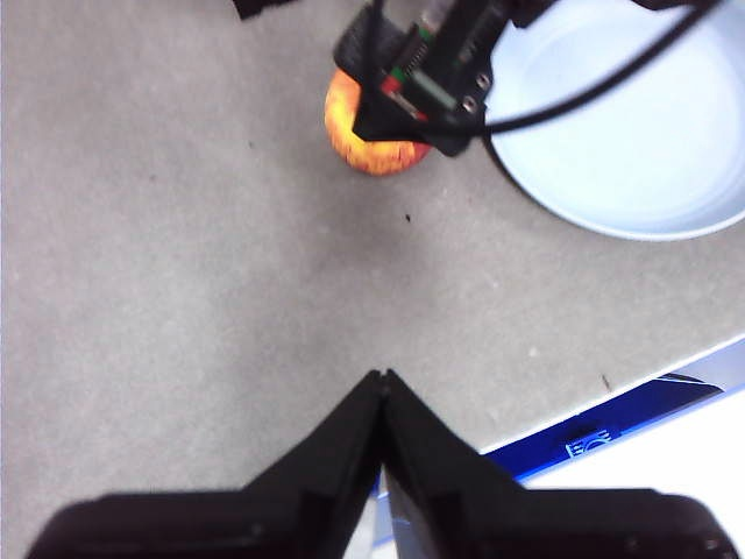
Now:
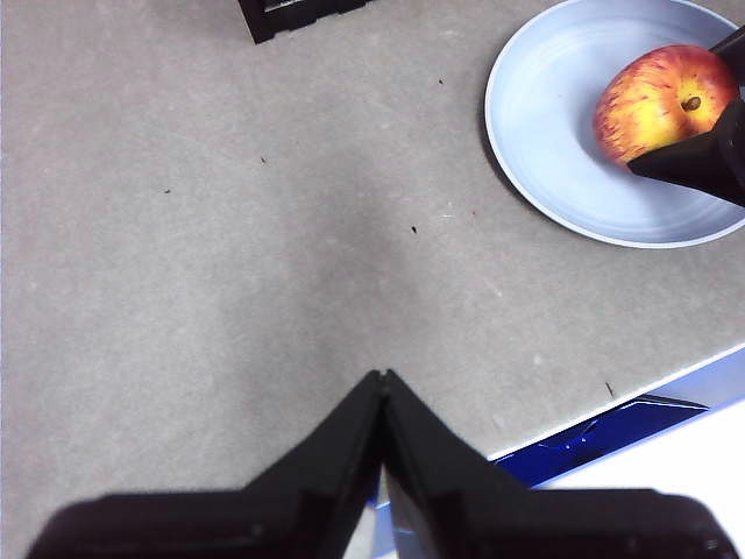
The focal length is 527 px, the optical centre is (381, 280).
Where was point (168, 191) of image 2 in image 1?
[153, 177]
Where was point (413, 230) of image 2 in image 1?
[407, 218]
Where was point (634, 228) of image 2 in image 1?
[634, 218]
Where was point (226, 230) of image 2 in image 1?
[214, 218]
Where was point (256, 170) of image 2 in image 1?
[244, 155]
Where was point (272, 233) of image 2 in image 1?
[262, 222]
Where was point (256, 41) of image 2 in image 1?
[242, 16]
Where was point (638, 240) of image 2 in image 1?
[638, 230]
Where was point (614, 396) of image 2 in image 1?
[610, 389]
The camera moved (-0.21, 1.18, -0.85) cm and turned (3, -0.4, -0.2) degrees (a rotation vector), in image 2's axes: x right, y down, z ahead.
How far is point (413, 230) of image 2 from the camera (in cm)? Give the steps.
Same point in image 1: (407, 218)
Lens distortion: small
Corrected for the turn = (407, 218) rotated by (-3, 0.4, 0.2) degrees = (411, 246)
Disparity in y = 246 − 230 = 16 px
Pixels from centre = 246 − 280 = -34 px
Depth = (focal length × move down − pixels from centre × move ahead) / disparity = (527 × 1.18 − (-34) × (-0.85)) / 16 = (621.86 − 28.9) / 16 = 592.96 / 16 = 37.1 cm
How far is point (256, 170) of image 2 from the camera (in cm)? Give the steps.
Same point in image 1: (244, 155)
Lens distortion: small
Corrected for the turn = (244, 155) rotated by (-3, 0.4, 0.2) degrees = (250, 184)
Disparity in y = 184 − 170 = 14 px
Pixels from centre = 184 − 280 = -96 px
Depth = (focal length × move down − pixels from centre × move ahead) / disparity = (527 × 1.18 − (-96) × (-0.85)) / 14 = (621.86 − 81.6) / 14 = 540.26 / 14 = 38.6 cm
